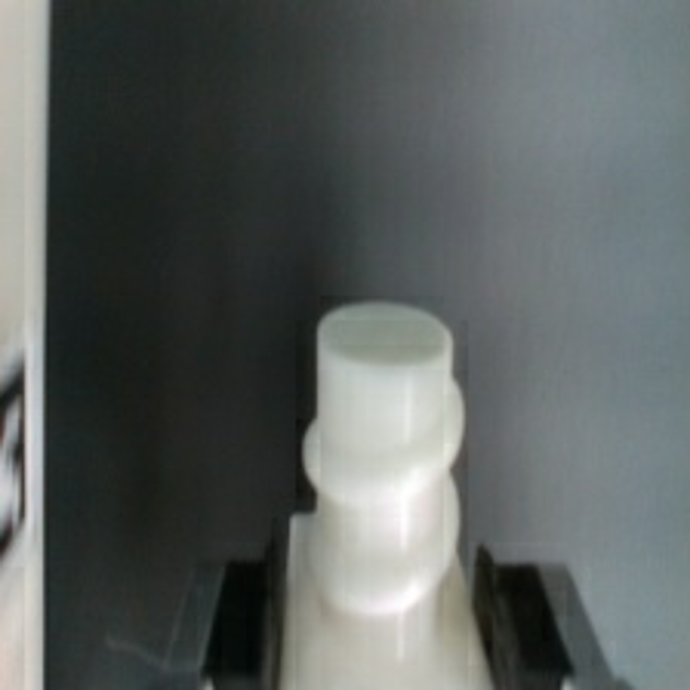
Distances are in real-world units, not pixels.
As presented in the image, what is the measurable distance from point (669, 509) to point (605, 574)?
2.0cm

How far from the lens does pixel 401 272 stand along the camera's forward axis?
11.4 cm

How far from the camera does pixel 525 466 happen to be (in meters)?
0.124

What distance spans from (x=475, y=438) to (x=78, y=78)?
0.100 meters

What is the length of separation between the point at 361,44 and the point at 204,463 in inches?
2.57

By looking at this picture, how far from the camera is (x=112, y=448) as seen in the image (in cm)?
11.3

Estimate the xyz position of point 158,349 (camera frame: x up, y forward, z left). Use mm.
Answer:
(-1, 110, 43)

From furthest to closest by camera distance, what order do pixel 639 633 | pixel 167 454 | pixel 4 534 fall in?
pixel 639 633 > pixel 167 454 > pixel 4 534

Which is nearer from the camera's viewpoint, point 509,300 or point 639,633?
point 509,300

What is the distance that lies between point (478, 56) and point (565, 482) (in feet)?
0.215

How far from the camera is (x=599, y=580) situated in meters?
0.134

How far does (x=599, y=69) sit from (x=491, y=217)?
0.100 feet

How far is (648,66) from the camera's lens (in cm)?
11.3

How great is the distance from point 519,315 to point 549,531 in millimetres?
35

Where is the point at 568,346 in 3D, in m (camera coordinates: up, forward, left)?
(-0.001, 0.122, -0.055)

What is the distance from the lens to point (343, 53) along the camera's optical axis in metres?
0.106

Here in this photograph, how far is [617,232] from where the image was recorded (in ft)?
0.391

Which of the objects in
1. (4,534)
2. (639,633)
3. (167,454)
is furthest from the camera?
(639,633)

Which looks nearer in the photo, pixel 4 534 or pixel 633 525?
pixel 4 534

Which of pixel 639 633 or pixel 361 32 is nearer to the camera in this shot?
pixel 361 32

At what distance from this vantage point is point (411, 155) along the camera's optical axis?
0.363 feet

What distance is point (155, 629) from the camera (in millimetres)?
121

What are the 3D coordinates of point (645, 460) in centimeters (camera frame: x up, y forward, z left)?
(-1.8, 13.0, -7.9)
